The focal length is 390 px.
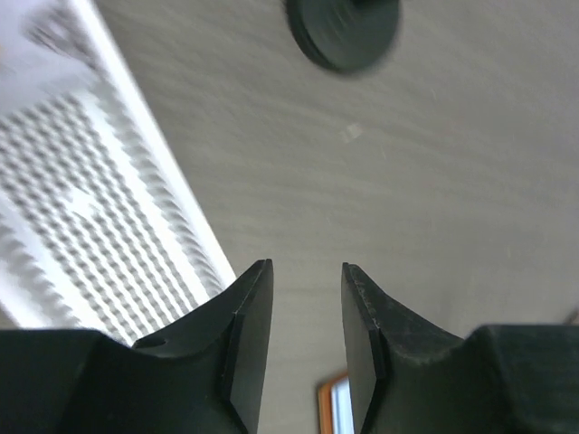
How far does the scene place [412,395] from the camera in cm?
5.3

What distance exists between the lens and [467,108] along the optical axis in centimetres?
41.6

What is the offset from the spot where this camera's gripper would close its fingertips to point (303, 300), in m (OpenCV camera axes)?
(0.007, 0.054, 0.192)

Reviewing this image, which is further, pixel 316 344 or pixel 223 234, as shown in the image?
pixel 316 344

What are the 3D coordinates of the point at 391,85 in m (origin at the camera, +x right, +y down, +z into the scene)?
(0.095, -0.122, 0.357)

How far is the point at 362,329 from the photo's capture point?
0.082 meters

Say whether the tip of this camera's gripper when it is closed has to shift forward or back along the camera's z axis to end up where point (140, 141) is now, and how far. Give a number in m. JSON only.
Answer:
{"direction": "forward", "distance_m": 0.095}

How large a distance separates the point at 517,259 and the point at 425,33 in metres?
0.334

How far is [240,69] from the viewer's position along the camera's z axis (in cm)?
28.3

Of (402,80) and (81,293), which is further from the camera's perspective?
(402,80)

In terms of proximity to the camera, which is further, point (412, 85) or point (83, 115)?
point (412, 85)

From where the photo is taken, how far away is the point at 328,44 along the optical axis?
299 millimetres

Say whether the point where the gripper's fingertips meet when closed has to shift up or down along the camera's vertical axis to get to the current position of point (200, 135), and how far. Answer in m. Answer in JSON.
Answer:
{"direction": "up", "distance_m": 0.076}

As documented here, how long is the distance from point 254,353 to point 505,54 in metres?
0.479

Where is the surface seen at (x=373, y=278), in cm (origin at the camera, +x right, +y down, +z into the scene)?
(8.3, 6.0, 38.2)

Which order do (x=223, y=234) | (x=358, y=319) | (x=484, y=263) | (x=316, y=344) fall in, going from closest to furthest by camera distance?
1. (x=358, y=319)
2. (x=223, y=234)
3. (x=316, y=344)
4. (x=484, y=263)

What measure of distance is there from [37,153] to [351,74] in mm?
233

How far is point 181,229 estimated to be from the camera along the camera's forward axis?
27.1 cm

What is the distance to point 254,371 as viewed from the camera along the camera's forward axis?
0.102m

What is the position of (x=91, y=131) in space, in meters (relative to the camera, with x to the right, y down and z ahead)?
(-0.117, -0.051, 0.238)

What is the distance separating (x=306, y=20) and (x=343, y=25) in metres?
0.032

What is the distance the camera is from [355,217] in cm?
35.8

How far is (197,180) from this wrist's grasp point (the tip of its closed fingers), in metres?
0.155

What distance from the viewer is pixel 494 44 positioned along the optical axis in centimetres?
42.4

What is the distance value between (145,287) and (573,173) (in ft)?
2.027

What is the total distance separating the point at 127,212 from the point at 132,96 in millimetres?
76

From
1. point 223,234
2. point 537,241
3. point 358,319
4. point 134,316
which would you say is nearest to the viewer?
point 358,319
